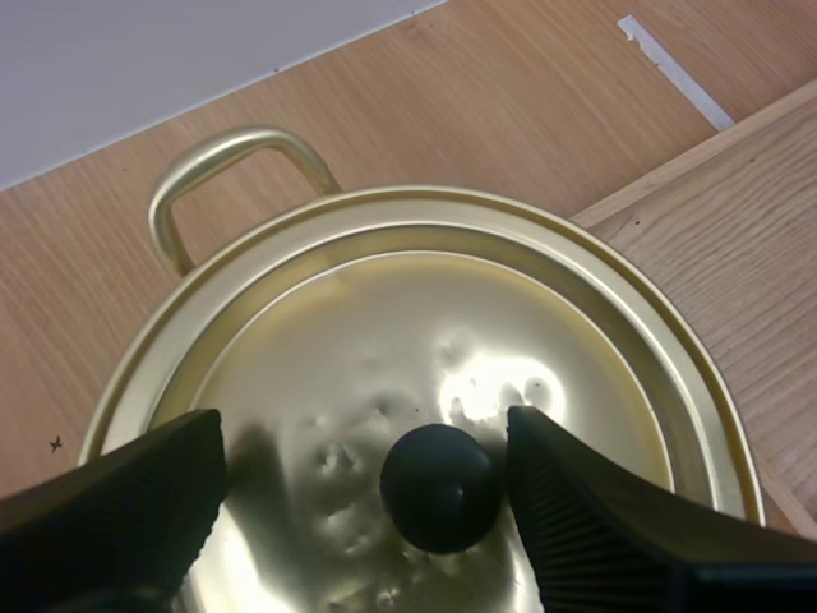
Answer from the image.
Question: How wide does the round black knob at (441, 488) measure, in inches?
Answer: Roughly 1.1 inches.

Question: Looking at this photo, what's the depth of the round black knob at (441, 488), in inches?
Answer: I'd say 3.9 inches.

